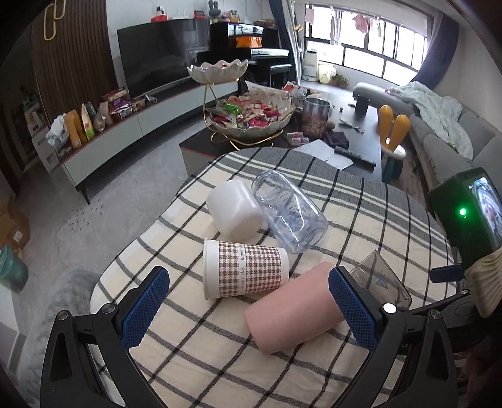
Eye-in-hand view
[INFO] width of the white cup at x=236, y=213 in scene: 0.064 meters
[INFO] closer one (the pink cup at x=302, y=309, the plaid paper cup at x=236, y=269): The pink cup
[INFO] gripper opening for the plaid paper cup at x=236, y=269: 0.055 meters
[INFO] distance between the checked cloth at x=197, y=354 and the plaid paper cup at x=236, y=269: 0.121 meters
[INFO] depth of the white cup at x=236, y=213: 0.245 meters
